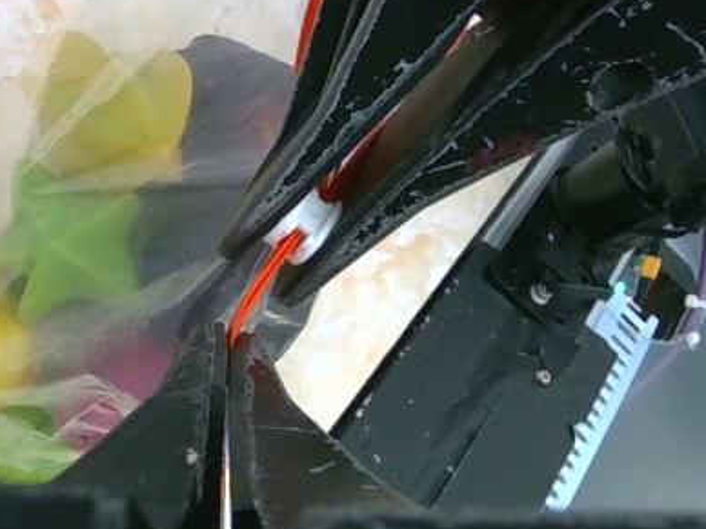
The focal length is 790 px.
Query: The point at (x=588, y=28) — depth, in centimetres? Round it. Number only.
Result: 12
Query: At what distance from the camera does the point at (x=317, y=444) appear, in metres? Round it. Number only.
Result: 0.09
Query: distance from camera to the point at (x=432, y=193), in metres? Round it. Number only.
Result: 0.14
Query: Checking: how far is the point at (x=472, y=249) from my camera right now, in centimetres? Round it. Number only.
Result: 51
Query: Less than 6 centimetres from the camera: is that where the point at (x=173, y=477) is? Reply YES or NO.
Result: NO
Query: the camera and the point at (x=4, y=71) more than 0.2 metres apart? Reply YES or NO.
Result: YES
